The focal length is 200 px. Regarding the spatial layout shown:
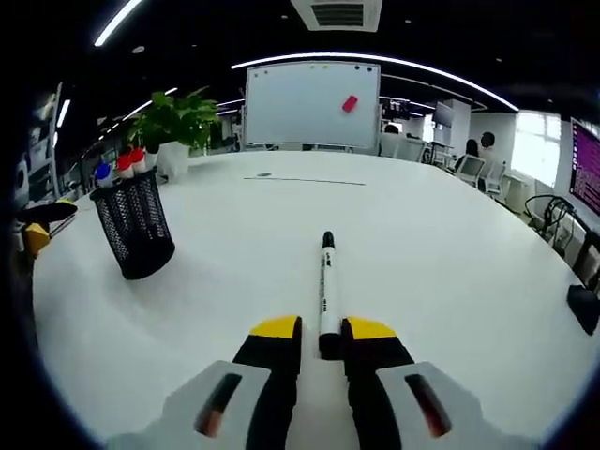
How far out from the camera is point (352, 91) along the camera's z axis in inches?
41.29

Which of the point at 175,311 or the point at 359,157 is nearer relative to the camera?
the point at 175,311

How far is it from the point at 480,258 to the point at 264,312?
25.9 centimetres

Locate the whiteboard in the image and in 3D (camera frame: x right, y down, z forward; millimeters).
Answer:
[308,103], at (-38, -836, 1139)

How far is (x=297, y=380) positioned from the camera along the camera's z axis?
8.8 centimetres

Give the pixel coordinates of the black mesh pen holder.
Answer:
[134, 223]

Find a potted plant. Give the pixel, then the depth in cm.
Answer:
(172, 122), 45.2 cm

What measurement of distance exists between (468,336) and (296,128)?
1.394 m

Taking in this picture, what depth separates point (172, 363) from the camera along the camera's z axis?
0.081 metres

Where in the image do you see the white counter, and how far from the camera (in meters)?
[441, 253], 0.202 meters

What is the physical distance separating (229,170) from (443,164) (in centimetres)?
369.3

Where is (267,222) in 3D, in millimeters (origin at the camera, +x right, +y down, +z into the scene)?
(-64, -7, 263)

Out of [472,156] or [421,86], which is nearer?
[472,156]

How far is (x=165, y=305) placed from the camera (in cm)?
12.4

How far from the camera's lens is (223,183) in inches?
17.71

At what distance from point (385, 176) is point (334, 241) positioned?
39.1 cm

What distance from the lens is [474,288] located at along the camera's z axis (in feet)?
0.474

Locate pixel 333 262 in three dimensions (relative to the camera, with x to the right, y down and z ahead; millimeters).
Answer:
(17, 31, 174)

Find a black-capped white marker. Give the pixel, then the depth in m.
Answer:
(326, 285), 0.146 m

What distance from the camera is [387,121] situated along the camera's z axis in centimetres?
299.0

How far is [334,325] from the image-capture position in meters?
0.113

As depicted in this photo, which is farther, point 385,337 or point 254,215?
point 254,215
